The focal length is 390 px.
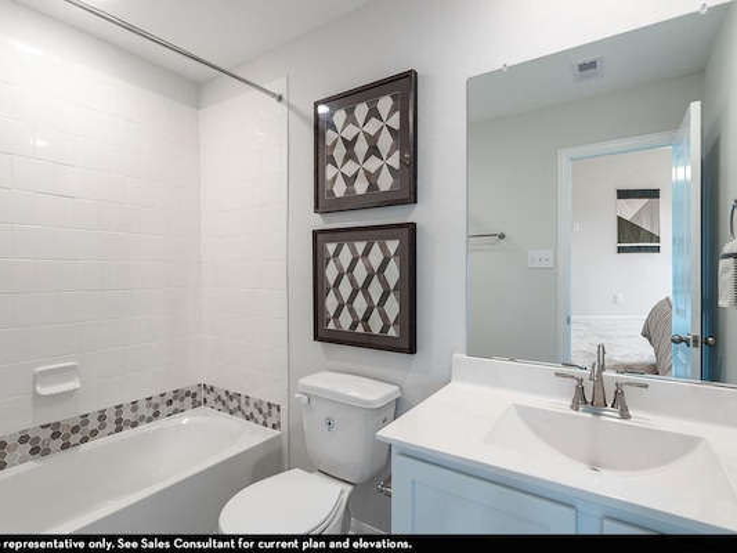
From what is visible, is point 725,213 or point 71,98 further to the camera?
point 71,98

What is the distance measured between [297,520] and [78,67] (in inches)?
91.5

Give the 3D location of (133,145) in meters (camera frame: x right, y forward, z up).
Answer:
(-1.30, 2.17, 0.73)

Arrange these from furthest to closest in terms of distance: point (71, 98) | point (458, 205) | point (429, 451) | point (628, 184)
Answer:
point (71, 98)
point (458, 205)
point (628, 184)
point (429, 451)

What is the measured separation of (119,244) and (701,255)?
2.54m

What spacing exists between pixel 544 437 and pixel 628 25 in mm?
1333

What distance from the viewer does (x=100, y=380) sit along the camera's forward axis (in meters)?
2.05

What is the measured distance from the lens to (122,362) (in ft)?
7.02

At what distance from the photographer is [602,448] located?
45.0 inches

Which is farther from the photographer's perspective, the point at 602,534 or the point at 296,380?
the point at 296,380

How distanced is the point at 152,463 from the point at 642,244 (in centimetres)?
254

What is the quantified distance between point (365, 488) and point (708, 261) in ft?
5.23

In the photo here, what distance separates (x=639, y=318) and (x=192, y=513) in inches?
76.7

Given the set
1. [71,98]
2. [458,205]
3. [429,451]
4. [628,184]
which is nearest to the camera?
[429,451]

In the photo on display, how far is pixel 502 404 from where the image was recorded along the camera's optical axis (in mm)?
1304

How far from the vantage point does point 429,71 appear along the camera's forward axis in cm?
159

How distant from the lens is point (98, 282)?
2.04m

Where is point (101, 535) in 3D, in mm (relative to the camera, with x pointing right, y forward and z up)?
(-955, 1403, -928)

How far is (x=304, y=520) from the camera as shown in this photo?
1354 mm

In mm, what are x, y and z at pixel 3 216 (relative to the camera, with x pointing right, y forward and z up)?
(-1600, 1725, 264)

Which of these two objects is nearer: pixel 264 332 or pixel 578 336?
pixel 578 336

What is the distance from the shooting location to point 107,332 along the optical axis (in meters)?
2.08

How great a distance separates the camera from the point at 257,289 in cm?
221
